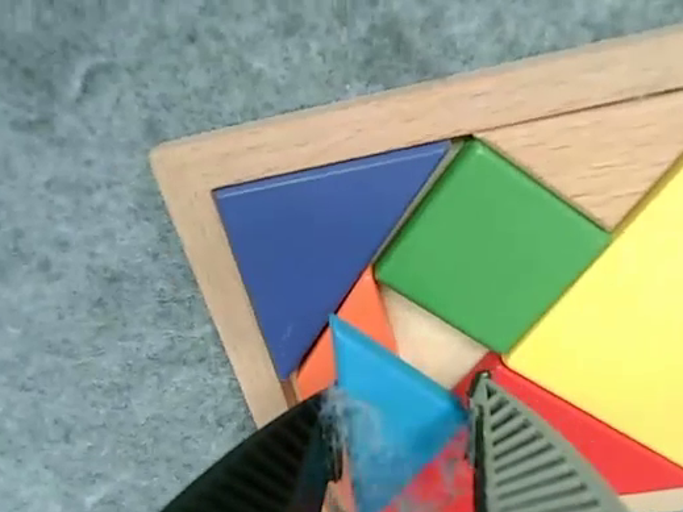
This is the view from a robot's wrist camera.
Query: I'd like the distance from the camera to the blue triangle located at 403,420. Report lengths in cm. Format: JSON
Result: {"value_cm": 12.6}
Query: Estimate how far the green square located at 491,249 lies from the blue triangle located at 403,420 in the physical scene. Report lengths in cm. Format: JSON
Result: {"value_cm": 4.0}
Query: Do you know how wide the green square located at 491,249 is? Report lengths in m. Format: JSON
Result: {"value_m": 0.035}
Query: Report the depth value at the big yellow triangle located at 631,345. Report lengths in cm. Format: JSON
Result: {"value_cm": 13.4}
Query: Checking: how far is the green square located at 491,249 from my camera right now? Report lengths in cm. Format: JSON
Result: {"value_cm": 12.1}
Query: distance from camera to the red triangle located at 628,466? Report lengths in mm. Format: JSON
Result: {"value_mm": 152}
